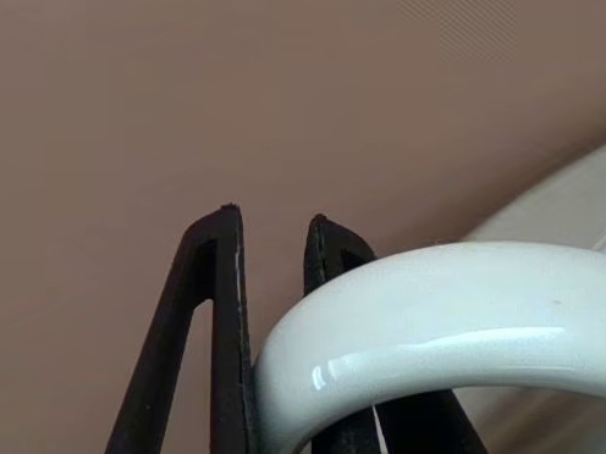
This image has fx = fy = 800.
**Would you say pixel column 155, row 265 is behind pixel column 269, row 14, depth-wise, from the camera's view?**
Yep.

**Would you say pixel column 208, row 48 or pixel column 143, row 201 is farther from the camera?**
Pixel column 143, row 201.

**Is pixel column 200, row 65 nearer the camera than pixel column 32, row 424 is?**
Yep.

